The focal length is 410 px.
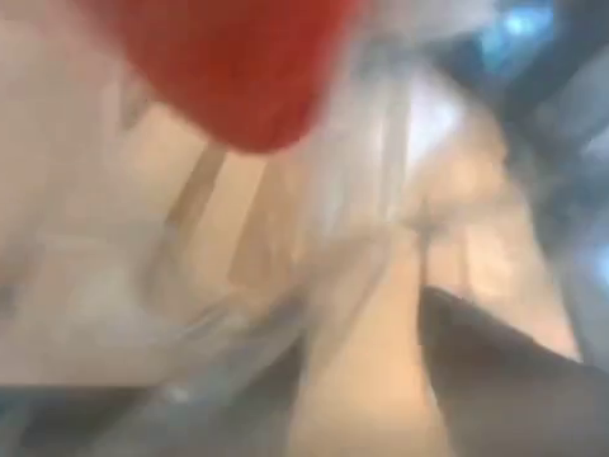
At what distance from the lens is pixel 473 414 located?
0.237 ft

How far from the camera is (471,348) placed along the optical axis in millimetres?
72

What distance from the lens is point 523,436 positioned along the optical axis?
5.7cm

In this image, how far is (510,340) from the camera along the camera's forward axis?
0.07m

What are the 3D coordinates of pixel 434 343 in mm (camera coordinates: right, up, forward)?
(29, -25, 90)

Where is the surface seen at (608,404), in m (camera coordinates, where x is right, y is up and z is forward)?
(0.032, -0.018, 0.041)

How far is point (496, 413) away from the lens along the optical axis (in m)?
0.06

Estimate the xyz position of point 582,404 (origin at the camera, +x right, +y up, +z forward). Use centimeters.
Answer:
(3.4, -2.1, 4.8)

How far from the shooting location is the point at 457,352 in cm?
7.8

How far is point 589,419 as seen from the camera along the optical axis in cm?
4.5

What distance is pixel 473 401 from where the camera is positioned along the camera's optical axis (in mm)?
72

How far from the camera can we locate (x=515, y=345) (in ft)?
0.22
